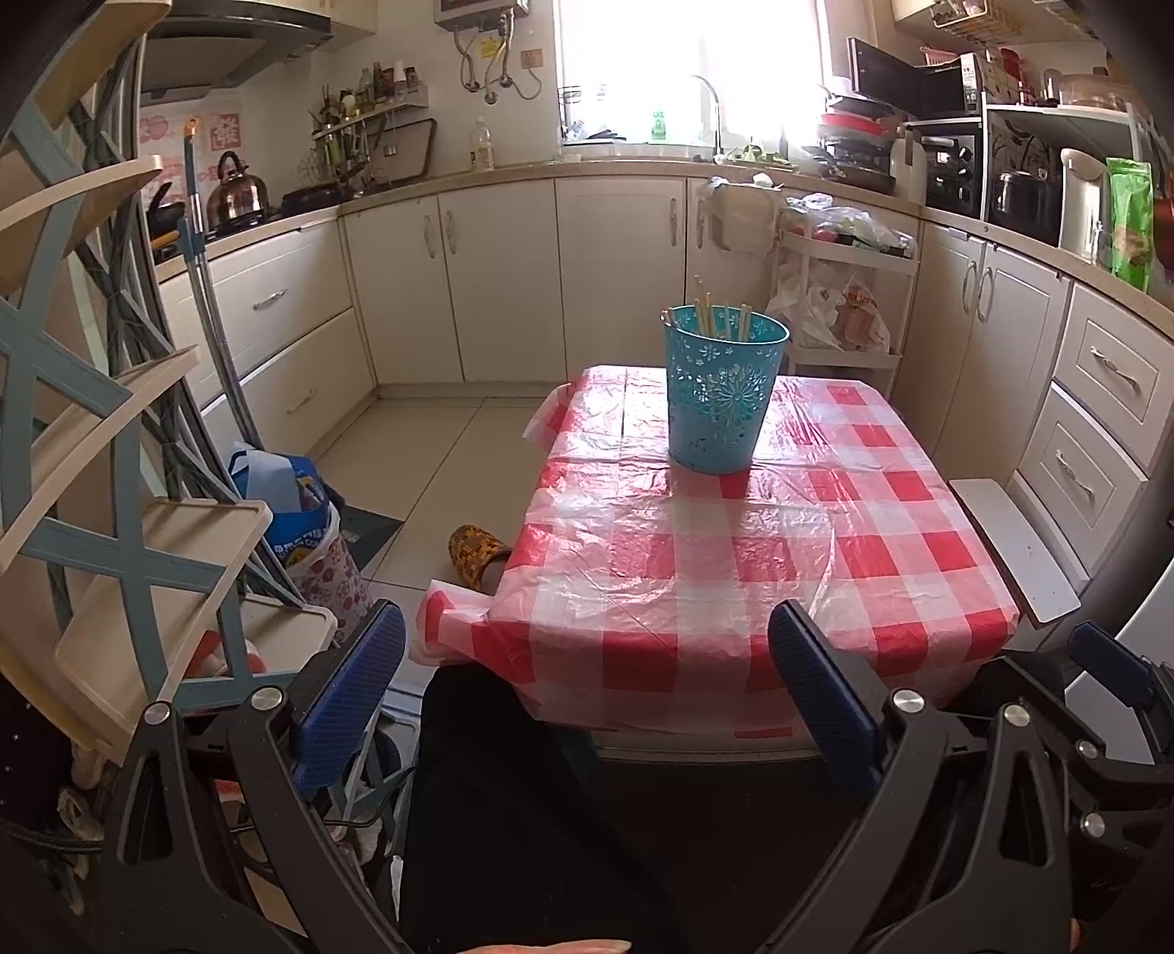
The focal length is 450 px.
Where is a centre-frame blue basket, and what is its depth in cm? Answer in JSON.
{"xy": [723, 400], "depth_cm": 42.7}
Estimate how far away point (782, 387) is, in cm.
65.3
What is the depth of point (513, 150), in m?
1.44
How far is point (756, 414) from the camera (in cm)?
44.6
